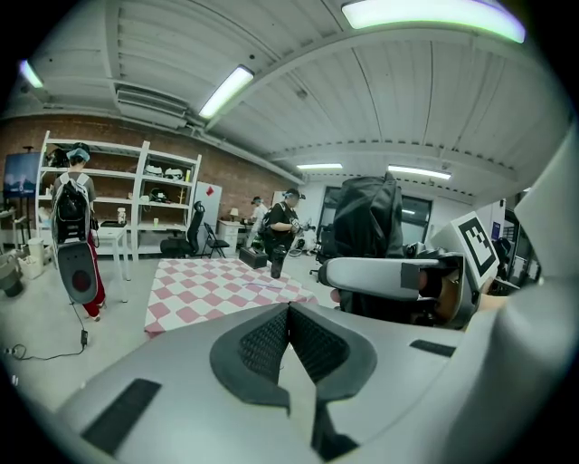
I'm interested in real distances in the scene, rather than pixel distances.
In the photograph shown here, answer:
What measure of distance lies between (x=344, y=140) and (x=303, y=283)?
3.08 metres

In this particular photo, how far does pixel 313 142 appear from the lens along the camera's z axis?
109.79 inches

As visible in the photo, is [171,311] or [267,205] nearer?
[171,311]

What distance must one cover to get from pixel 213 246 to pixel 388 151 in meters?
3.74

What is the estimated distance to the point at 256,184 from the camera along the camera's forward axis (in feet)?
13.35

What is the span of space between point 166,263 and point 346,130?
3.10 m

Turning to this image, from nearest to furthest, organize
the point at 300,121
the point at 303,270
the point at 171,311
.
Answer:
the point at 171,311 → the point at 300,121 → the point at 303,270

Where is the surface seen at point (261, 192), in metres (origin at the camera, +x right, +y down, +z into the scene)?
(-0.924, -1.341, 4.270)

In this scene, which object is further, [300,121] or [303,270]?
[303,270]

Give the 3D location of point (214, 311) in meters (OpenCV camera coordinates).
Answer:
(-0.307, 0.318, 0.479)

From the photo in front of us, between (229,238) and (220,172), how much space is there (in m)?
1.74

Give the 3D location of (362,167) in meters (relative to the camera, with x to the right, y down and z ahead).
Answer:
(2.058, -1.895, 3.391)

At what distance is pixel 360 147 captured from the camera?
2300mm

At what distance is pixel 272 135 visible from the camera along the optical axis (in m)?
2.76

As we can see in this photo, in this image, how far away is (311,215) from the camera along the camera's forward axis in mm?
5295

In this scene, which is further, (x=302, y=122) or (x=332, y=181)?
(x=332, y=181)

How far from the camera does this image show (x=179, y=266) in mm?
708

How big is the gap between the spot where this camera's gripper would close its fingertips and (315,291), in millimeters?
2593

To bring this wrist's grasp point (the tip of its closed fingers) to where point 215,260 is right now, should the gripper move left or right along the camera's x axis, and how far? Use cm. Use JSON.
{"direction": "left", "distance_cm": 56.0}

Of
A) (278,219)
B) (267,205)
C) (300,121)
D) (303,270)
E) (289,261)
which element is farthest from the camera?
(267,205)

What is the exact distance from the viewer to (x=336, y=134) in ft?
7.49

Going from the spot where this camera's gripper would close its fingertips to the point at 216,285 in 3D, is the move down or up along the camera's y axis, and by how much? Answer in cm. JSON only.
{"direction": "down", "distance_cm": 21.9}

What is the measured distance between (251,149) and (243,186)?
1168 millimetres

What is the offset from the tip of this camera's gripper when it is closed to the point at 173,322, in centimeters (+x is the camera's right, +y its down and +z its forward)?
(-42.2, 26.1, 23.9)

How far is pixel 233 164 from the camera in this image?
336.8 cm

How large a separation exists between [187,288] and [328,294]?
93.19 inches

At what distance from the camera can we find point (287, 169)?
480.5cm
